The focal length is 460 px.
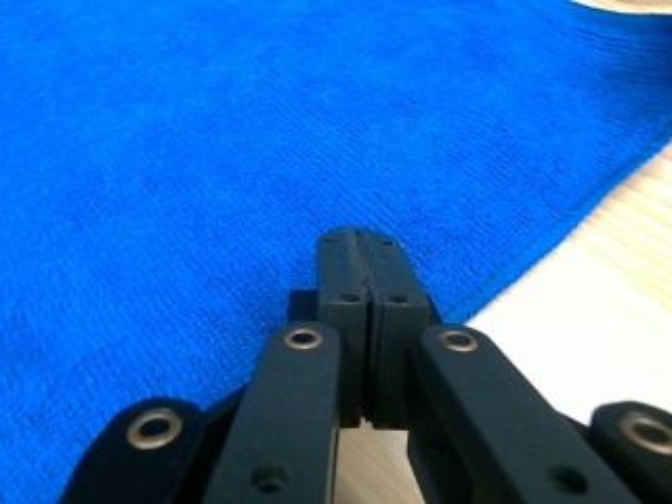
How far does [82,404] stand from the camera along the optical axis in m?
0.10

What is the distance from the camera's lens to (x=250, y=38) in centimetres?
19.2

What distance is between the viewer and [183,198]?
14.9cm

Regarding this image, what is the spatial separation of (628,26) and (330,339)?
185 mm

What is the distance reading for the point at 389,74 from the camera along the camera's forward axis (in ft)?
0.58

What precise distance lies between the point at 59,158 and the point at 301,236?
0.316 ft

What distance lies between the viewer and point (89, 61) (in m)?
0.18

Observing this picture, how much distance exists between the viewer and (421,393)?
7.3cm

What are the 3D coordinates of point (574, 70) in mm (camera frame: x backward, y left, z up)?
(-176, -90, 69)

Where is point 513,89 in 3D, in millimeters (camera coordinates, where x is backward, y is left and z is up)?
(-172, -66, 61)

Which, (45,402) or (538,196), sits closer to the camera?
(45,402)

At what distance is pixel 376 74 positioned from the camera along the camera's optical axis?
0.582 feet

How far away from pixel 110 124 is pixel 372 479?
0.495 feet

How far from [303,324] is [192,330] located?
5.4cm

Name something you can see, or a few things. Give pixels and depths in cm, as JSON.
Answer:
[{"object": "towel", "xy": [133, 158], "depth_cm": 16.0}]

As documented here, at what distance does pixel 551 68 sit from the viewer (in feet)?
0.58

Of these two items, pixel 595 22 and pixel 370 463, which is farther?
pixel 595 22

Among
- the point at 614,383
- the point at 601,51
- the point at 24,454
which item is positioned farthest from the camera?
the point at 601,51
